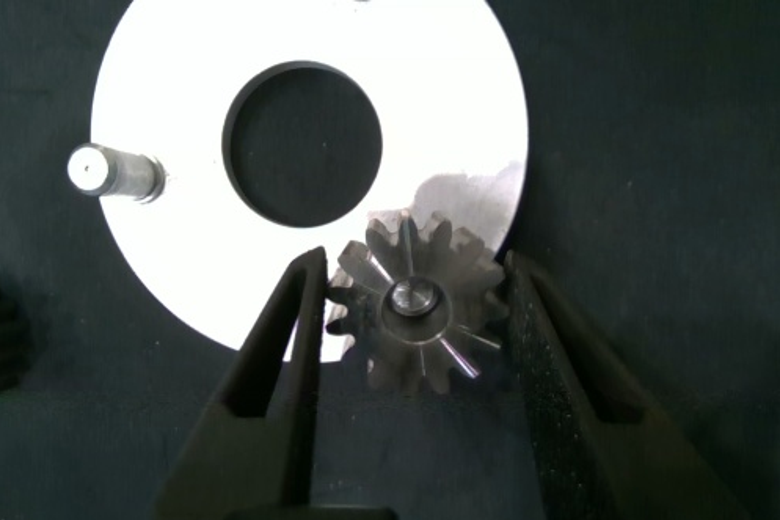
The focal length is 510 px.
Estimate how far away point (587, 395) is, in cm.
9.0
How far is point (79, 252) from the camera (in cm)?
17.4
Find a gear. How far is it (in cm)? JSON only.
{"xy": [411, 289], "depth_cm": 11.7}
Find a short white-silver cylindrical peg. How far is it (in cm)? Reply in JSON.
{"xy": [109, 172], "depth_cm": 13.8}
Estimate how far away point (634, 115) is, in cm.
15.6
